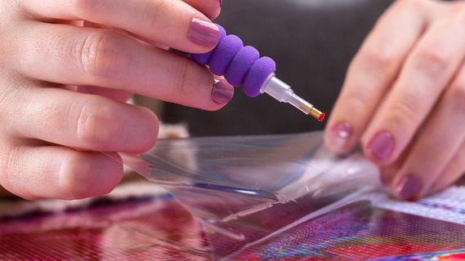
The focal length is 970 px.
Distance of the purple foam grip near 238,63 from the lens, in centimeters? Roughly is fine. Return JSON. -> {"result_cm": 34}
